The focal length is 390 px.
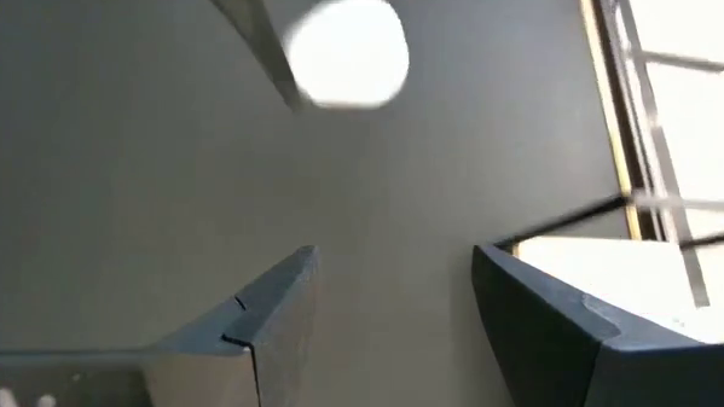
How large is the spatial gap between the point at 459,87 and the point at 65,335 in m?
0.466

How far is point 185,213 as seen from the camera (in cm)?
36.9

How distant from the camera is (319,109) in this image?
0.429 m

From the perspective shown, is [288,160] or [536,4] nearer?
[288,160]

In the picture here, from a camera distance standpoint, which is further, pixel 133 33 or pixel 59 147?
pixel 133 33

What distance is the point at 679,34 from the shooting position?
199.0cm

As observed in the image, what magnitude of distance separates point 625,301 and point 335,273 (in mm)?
291

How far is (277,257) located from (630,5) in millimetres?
2429

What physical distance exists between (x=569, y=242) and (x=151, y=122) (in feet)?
1.422

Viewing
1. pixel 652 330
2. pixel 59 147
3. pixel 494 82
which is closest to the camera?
pixel 652 330

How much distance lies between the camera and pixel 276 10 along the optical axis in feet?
1.503

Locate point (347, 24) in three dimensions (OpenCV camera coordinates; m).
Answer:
(-0.005, -0.064, 0.140)

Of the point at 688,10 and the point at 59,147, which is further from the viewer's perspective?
the point at 688,10

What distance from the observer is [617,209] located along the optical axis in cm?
26.5

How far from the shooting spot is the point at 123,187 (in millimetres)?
364

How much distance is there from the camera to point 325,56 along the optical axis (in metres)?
0.143

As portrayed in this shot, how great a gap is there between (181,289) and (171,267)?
0.073ft

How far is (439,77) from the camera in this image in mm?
475

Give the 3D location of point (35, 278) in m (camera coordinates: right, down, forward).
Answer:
(-0.272, 0.063, 0.330)

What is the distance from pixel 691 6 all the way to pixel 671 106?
0.757 metres

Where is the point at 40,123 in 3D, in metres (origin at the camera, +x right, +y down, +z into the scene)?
(-0.298, -0.074, 0.365)

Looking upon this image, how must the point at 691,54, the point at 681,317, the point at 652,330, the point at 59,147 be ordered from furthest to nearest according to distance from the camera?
the point at 691,54 → the point at 681,317 → the point at 59,147 → the point at 652,330

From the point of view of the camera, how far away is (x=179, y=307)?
0.346 metres
